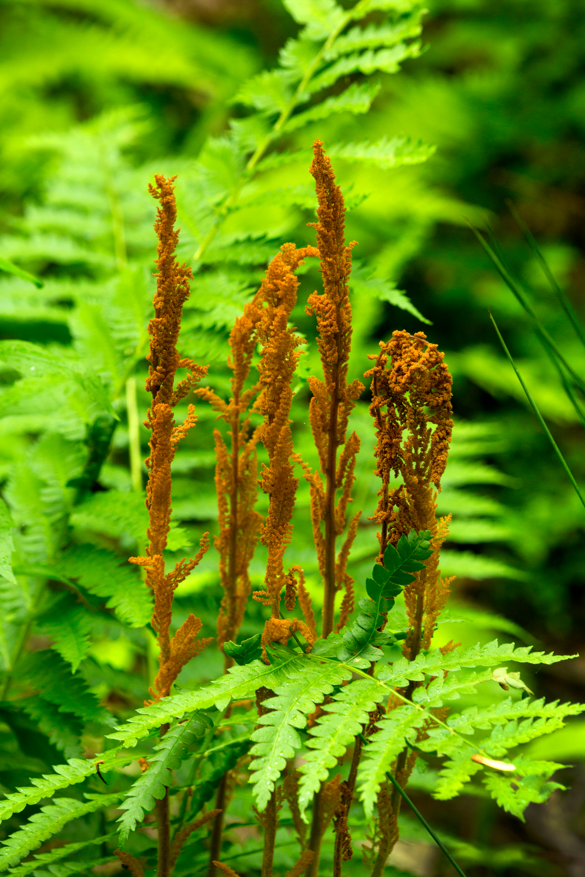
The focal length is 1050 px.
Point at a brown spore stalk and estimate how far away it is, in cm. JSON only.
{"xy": [168, 441], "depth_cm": 36.2}
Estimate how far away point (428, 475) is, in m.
0.357
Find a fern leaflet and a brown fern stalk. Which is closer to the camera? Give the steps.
Fern leaflet: pixel (206, 695), depth ≈ 34.2 cm
Brown fern stalk: pixel (330, 398), depth ≈ 38.6 cm
Depths: 34.2 < 38.6
Closer: fern leaflet
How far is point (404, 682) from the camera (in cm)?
34.7
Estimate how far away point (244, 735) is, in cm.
39.9
